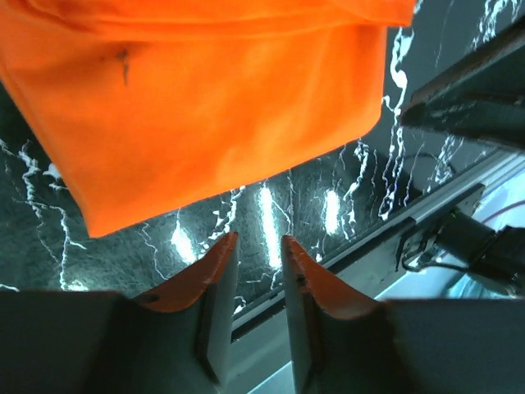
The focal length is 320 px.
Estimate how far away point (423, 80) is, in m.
0.296
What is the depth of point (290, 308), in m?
0.107
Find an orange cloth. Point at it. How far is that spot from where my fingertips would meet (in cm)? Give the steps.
Where the fingertips would meet: pixel (259, 241), depth ≈ 14.9 cm
Orange cloth: pixel (162, 104), depth ≈ 15.2 cm
Forward = object depth - fingertip depth = 15.2 - 14.9 = 0.3 cm
Right of the fingertips ≈ -4.6 cm
Down from the fingertips ≈ -6.5 cm
Total distance = √(forward² + right² + down²) = √(0.3² + (-4.6)² + (-6.5)²) = 8.0 cm
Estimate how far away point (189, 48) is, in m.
0.146
